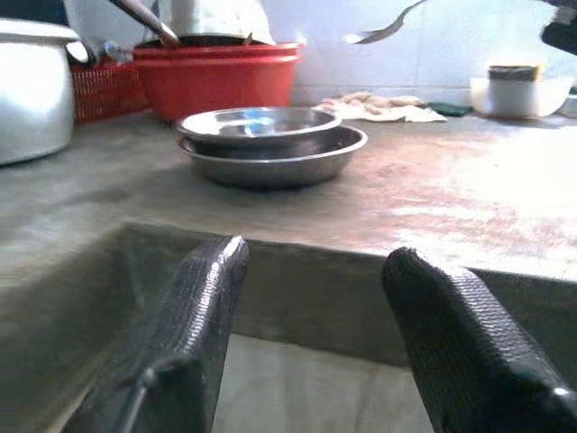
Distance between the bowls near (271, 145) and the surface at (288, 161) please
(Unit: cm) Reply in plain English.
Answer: Between the bowls near (271, 145) and the surface at (288, 161), the distance is 2 centimeters.
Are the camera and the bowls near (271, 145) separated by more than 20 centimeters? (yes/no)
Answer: Yes.
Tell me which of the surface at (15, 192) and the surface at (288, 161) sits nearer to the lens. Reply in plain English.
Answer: For the surface at (15, 192) versus the surface at (288, 161), closer to the camera is the surface at (288, 161).
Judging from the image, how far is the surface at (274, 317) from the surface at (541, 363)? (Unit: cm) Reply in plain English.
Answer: In the real scene, the surface at (274, 317) and the surface at (541, 363) are separated by 20 centimeters, point to point.
